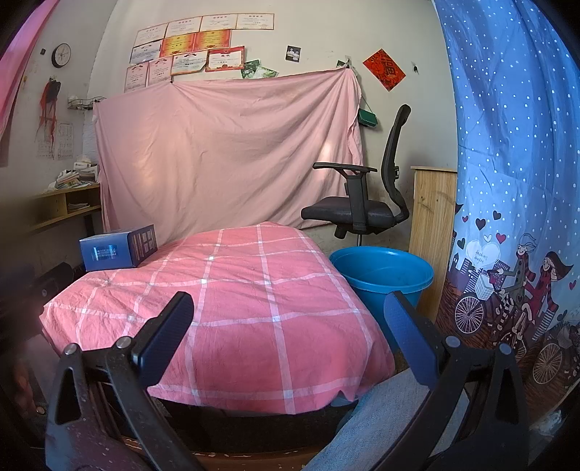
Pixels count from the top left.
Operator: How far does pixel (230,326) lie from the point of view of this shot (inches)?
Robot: Roughly 9.7 in from the viewpoint.
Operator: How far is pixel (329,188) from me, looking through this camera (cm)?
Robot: The camera is 146.1 cm from pixel (329,188).
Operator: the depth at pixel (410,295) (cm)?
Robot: It's roughly 37.8 cm from the lens.
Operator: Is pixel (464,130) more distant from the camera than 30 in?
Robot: No.
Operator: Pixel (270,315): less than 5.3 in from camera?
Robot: No.
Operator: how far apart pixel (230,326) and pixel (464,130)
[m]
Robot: I get 0.640 m.
